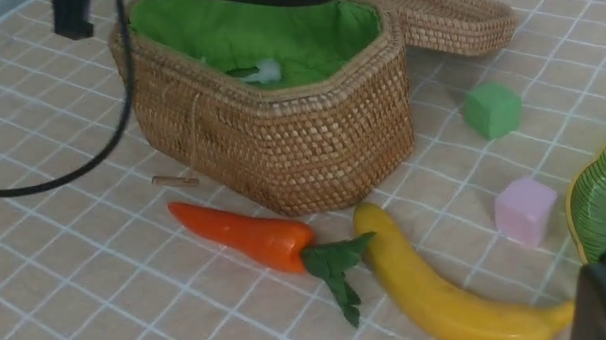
pixel (340, 78) depth estimate (centimeters):
53.4
pixel (588, 149) depth estimate (centimeters):
62.2
pixel (318, 235) depth estimate (centimeters):
60.0
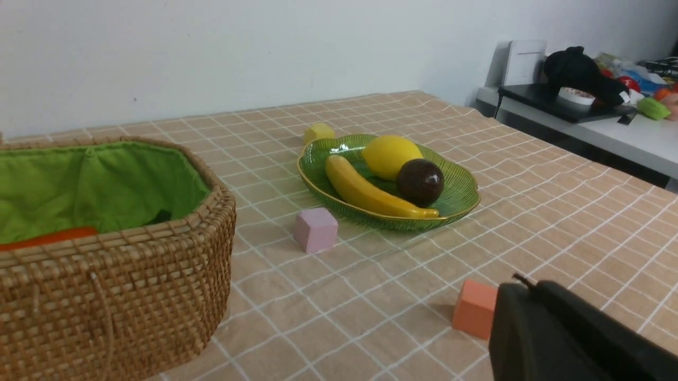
pixel (176, 273) depth estimate (centimeters):
31.9
pixel (317, 250) depth estimate (centimeters):
53.4
pixel (346, 104) depth estimate (centimeters):
104.8
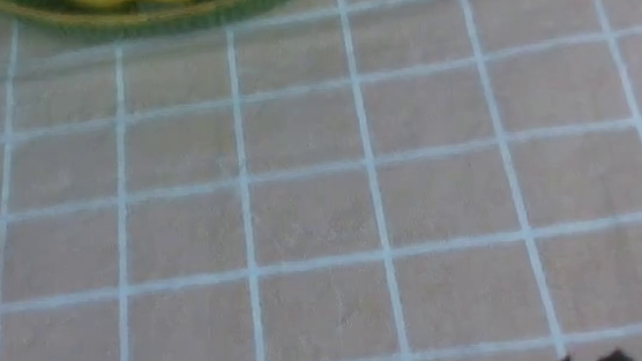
pixel (211, 32) depth estimate (centimeters):
45.0
pixel (29, 97) depth estimate (centimeters):
43.9
pixel (469, 104) depth estimate (centimeters):
41.4
